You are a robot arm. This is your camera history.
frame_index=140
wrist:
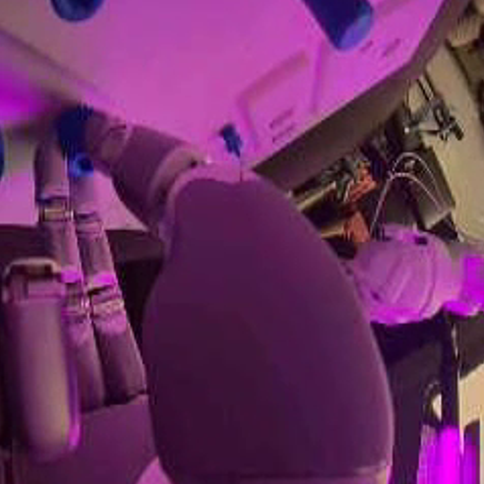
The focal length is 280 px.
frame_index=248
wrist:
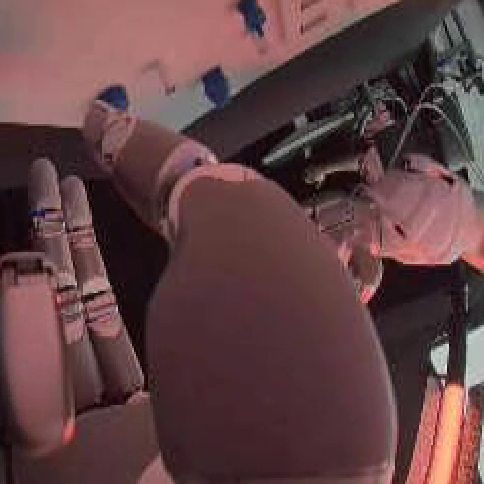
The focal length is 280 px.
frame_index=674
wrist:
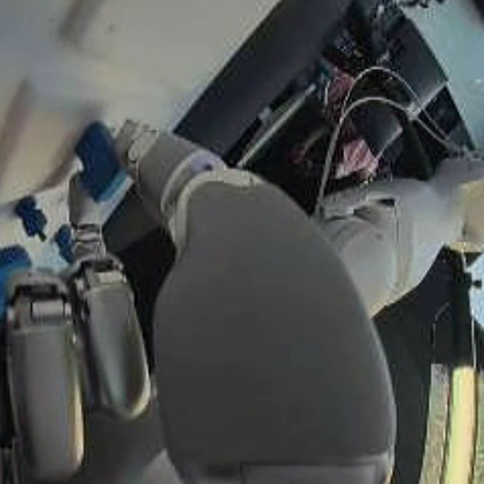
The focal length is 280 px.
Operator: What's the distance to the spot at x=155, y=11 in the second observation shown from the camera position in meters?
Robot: Looks like 0.120 m.
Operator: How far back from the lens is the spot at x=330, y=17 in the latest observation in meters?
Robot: Its depth is about 0.381 m.
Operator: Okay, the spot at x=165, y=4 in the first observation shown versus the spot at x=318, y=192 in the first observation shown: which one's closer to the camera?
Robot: The spot at x=165, y=4 in the first observation shown is closer to the camera.
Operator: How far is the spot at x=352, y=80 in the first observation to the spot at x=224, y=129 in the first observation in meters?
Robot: I'd say 0.151 m.
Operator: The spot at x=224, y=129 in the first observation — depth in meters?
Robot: 0.206 m or so.
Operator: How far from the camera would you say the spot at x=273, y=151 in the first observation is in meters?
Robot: 0.337 m.
